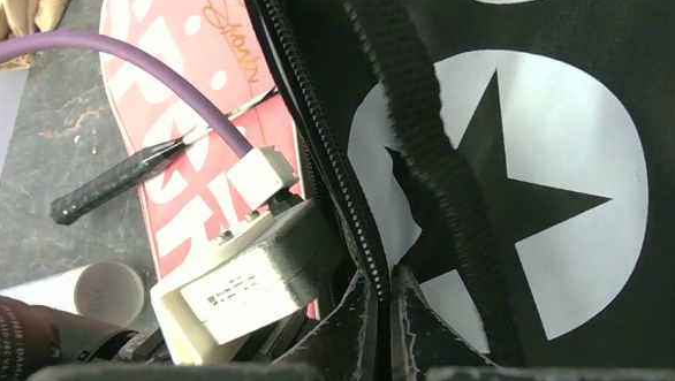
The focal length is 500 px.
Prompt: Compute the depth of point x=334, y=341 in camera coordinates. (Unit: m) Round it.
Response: 0.09

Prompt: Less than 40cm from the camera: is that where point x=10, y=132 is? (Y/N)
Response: N

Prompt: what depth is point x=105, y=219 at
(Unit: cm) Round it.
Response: 57

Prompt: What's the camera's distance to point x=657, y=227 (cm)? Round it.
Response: 20

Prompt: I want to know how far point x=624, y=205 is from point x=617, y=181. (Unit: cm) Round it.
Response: 1

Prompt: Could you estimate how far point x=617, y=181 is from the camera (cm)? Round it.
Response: 20

